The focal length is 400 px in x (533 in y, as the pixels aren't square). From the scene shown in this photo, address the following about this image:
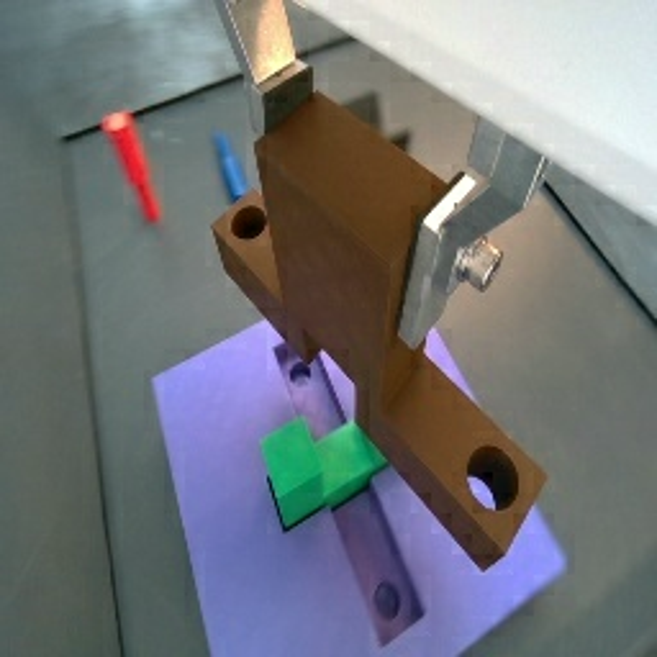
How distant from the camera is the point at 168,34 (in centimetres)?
54.9

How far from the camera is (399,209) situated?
0.425ft

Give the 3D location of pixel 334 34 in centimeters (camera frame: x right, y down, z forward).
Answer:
(2.2, -34.3, 61.4)

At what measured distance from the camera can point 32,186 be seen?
44.8 cm

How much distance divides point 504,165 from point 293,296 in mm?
116

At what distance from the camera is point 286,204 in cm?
15.1

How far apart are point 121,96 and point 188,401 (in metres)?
0.398

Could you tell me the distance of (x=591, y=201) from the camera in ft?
1.480

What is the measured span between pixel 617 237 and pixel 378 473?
34.7 cm

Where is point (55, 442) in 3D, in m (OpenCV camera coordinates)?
(-0.221, 0.070, 0.331)

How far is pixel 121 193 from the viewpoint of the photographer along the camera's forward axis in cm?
49.5

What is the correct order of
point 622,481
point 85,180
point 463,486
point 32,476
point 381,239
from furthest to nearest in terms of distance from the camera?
point 85,180, point 622,481, point 32,476, point 463,486, point 381,239

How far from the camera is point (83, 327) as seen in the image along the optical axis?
41.1 centimetres

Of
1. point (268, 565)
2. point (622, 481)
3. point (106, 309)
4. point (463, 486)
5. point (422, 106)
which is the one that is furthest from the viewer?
point (422, 106)

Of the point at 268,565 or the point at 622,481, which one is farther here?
the point at 622,481

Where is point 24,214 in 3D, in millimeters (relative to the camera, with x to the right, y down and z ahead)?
(-314, -93, 421)

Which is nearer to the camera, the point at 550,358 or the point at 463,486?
the point at 463,486

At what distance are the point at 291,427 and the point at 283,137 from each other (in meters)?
0.145

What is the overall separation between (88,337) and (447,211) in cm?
40.8

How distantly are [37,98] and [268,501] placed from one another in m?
0.509

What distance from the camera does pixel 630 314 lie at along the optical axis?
0.413 metres

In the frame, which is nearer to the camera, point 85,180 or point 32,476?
point 32,476

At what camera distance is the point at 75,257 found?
447 mm
